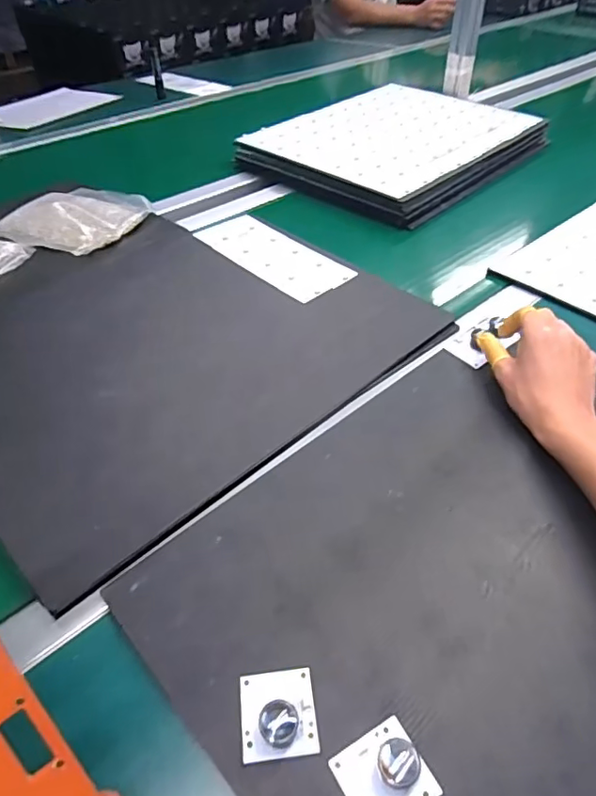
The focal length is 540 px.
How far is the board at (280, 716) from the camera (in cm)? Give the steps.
Opposite edges: (271, 671), (282, 759)
Real size ≈ 5.3 cm
Apparent size = √((282 - 271)² + (759 - 671)²) = 89 px
Distance = focal length · real size / apparent size = 540 · 5.3 / 89 = 32.2 cm
